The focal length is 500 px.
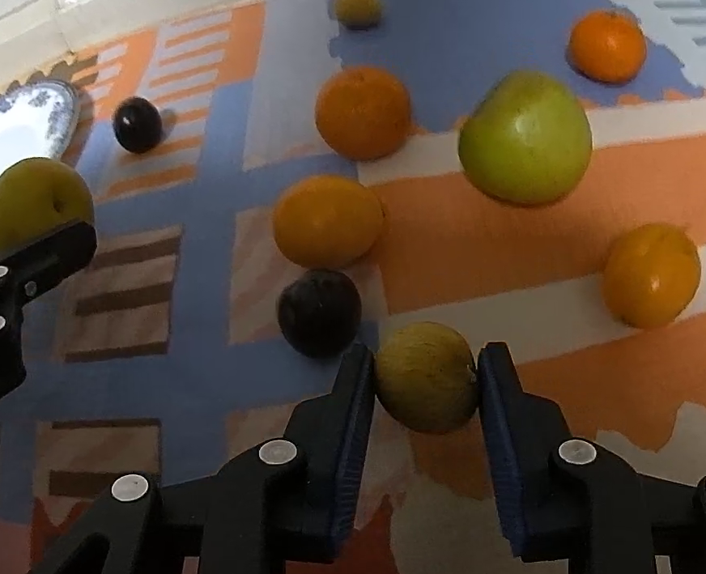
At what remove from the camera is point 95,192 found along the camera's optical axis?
0.777 feet

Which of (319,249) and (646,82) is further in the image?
(646,82)

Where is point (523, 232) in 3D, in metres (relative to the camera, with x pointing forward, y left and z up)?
(0.175, -0.062, 0.019)

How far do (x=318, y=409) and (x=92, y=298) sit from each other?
5.82 inches

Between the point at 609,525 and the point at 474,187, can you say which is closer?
the point at 609,525

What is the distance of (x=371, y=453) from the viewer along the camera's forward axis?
14.3 centimetres

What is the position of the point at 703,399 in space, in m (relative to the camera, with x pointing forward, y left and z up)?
(0.127, -0.108, -0.040)

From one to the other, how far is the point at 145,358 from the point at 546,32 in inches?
10.50

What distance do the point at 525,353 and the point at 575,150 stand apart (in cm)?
7.1

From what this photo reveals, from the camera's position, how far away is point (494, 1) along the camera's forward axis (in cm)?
27.3

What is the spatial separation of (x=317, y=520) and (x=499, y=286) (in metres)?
0.116

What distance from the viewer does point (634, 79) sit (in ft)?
0.699

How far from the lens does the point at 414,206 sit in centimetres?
19.1

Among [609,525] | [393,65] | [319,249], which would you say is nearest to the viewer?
[609,525]

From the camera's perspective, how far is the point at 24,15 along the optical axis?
1.077 feet

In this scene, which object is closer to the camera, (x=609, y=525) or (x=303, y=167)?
(x=609, y=525)

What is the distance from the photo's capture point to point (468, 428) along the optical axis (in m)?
0.141

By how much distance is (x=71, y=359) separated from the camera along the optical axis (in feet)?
0.596

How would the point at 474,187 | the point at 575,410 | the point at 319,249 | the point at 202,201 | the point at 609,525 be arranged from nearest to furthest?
the point at 609,525
the point at 575,410
the point at 319,249
the point at 474,187
the point at 202,201

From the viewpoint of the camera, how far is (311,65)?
0.262m

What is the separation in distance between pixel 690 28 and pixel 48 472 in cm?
41.3

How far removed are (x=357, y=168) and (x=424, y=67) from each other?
0.081 m

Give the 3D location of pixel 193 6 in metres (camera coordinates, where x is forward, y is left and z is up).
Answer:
(0.340, 0.136, 0.217)
